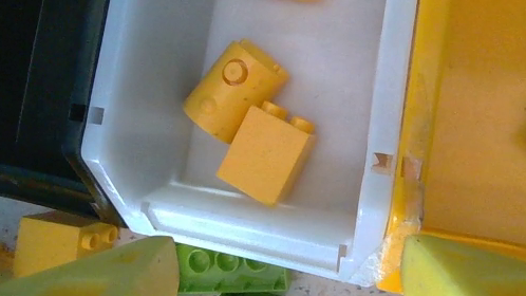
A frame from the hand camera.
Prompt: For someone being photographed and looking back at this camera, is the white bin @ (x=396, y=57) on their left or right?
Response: Left

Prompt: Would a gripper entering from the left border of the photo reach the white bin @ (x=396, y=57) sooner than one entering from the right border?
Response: No

